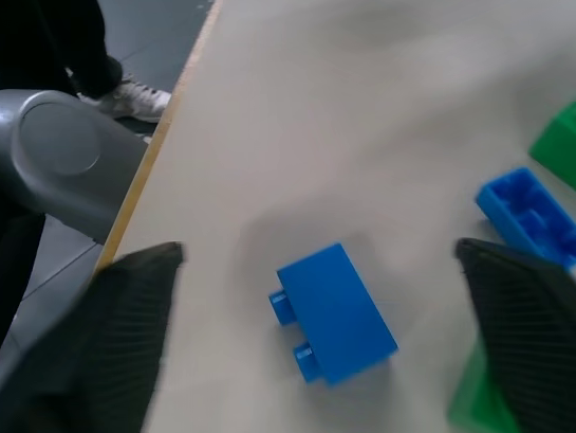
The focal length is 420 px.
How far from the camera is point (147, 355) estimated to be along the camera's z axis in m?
0.078

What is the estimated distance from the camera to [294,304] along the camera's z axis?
0.109 m

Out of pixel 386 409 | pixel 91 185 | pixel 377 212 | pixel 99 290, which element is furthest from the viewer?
pixel 91 185

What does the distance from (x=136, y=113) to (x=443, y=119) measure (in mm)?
922

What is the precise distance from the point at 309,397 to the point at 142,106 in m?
0.953

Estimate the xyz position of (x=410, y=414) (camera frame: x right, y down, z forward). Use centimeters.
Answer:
(3.2, 5.2, 10.8)

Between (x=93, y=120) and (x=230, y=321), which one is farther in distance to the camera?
(x=93, y=120)

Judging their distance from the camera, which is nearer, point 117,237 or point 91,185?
point 117,237

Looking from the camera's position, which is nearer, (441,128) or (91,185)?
(441,128)

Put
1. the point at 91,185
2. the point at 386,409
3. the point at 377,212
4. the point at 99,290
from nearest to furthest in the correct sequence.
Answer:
the point at 99,290 < the point at 386,409 < the point at 377,212 < the point at 91,185

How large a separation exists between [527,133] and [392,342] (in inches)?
3.93

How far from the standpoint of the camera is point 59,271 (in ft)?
2.873

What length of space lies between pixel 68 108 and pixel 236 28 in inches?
6.88

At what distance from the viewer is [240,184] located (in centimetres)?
14.8

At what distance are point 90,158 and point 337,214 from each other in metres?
0.240

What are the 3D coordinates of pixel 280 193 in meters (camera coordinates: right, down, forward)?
(-0.002, -0.008, 0.145)

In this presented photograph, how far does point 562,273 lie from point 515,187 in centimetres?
6.0

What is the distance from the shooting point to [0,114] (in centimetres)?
27.8

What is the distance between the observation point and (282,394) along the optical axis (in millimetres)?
113

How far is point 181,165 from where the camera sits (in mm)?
155

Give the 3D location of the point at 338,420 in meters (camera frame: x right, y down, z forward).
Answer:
(0.013, 0.054, 0.109)

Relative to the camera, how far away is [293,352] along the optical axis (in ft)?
0.388

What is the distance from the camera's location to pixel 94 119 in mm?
319
